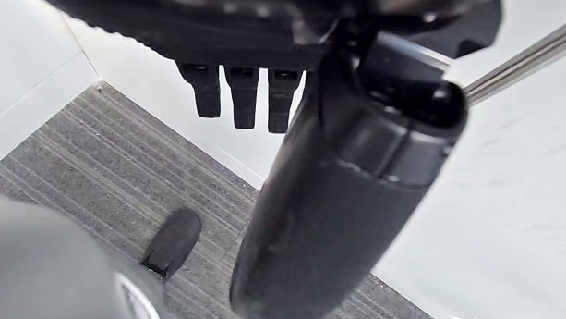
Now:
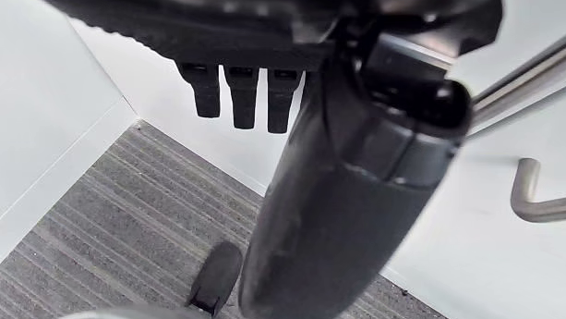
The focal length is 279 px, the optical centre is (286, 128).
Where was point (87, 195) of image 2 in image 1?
[38, 152]
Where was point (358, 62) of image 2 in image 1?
on the gripper
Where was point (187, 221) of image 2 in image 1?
[145, 185]
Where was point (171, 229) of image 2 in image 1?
[127, 192]
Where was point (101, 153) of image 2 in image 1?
[56, 110]
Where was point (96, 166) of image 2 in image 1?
[50, 124]
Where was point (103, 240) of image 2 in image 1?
[53, 199]
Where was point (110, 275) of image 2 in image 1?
hidden
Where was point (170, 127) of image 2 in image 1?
[132, 88]
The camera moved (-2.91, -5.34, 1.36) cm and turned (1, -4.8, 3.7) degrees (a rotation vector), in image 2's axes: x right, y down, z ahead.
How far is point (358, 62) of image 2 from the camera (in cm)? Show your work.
In image 1: it moves with the camera, so can't triangulate
Depth ≈ 5.7 cm
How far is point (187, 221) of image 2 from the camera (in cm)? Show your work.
In image 1: (145, 185)
Lens distortion: small
Without the rotation = (145, 185) rotated by (-1, 4.8, -3.7) degrees = (177, 196)
Disparity in y = 196 − 221 = -25 px
Pixels from centre = 196 − 128 = 68 px
Depth = (focal length × move down − pixels from centre × move ahead) ÷ disparity = (279 × (-5.34) − 68 × 1.36) ÷ (-25) = (-1489.86 − 92.48) ÷ (-25) = -1582.34 ÷ (-25) = 63.3 cm
